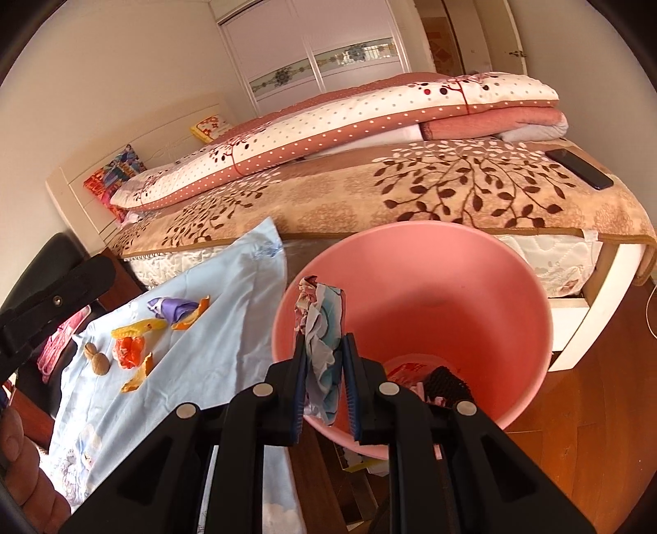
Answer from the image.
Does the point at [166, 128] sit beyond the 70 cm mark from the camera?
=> yes
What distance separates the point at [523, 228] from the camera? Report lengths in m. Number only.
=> 0.27
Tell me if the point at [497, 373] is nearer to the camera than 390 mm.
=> yes
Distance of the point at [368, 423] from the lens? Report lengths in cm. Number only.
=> 7
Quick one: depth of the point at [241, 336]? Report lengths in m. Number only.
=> 0.24
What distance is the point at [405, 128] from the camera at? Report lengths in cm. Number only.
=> 46
